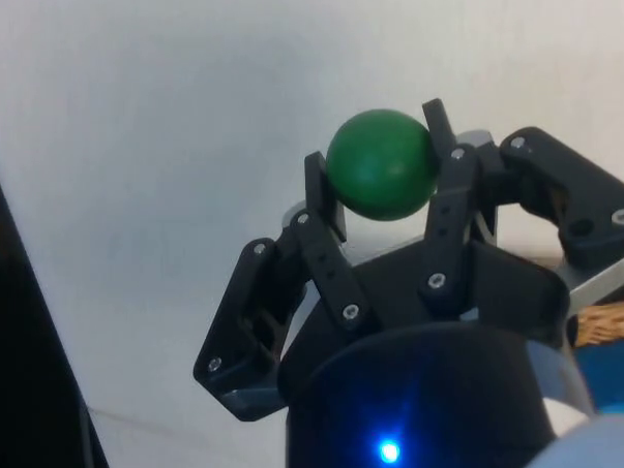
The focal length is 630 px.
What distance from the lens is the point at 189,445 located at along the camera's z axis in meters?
0.591

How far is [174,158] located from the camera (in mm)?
387

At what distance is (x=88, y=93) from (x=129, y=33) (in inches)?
1.87

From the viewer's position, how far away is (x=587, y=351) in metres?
0.444

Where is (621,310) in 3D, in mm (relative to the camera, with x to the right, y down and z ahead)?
(173, 43, 355)

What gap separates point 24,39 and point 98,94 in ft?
0.152

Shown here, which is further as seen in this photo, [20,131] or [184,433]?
[184,433]

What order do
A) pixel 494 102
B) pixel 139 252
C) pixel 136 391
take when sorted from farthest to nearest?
pixel 136 391 > pixel 139 252 > pixel 494 102

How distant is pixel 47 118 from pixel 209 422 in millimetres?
311

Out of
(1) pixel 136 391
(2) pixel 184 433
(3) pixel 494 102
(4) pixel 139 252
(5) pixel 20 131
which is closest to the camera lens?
(3) pixel 494 102

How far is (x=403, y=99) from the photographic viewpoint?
0.352m

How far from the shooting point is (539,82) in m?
0.341

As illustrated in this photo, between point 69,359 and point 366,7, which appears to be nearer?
point 366,7

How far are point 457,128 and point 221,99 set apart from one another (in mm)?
135

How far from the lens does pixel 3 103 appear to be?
37.0 centimetres

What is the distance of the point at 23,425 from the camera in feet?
3.172

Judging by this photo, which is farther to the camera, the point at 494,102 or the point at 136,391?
the point at 136,391

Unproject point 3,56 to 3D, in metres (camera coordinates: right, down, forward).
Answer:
(-0.171, -0.098, 0.351)

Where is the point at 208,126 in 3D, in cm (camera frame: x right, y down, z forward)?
(-6.1, -6.3, 37.1)

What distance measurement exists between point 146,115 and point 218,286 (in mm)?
141

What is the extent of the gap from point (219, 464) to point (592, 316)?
1.293 ft

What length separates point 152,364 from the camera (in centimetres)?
51.7

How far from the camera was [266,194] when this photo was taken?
0.400 m
